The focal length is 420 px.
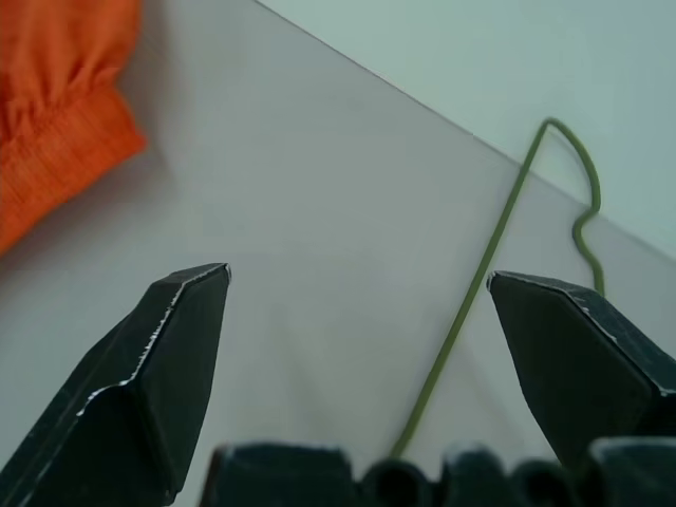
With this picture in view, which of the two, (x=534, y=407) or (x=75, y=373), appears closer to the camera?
(x=75, y=373)

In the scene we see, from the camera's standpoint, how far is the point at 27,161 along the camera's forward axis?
164 millimetres

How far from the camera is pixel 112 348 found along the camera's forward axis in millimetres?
62

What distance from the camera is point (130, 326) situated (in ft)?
0.214

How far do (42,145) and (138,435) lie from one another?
15.4 centimetres

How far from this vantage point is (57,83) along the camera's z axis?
0.174 meters

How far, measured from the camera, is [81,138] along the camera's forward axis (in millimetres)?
170

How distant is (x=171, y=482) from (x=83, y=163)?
5.77 inches

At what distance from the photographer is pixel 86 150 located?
0.169 metres

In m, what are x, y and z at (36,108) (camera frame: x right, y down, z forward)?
(-0.122, -0.060, 0.171)

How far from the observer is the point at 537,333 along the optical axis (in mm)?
82

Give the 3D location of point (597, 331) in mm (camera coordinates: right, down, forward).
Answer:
(42, 13, 66)

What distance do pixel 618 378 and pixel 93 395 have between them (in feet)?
0.245

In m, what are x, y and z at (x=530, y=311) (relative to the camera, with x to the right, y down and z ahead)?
(0.041, 0.012, 0.085)

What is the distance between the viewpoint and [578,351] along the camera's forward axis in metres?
0.070

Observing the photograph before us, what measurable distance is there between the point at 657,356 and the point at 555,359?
0.055 ft

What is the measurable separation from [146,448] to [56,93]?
0.171 m

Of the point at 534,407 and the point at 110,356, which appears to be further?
the point at 534,407

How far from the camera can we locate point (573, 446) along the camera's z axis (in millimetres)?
71

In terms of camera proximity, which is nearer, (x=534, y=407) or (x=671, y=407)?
(x=671, y=407)
